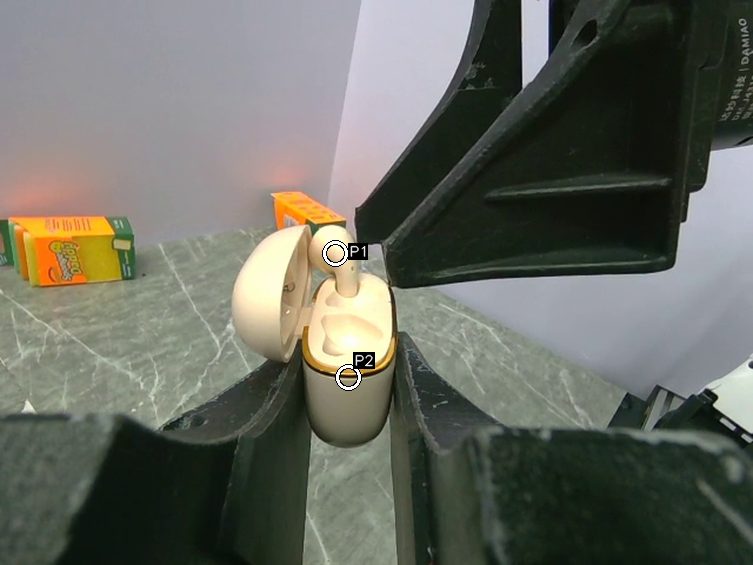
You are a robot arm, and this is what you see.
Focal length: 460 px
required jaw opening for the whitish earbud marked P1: 1.3 cm
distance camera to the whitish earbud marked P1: 13.3 cm
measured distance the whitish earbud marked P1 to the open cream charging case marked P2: 4.4 cm
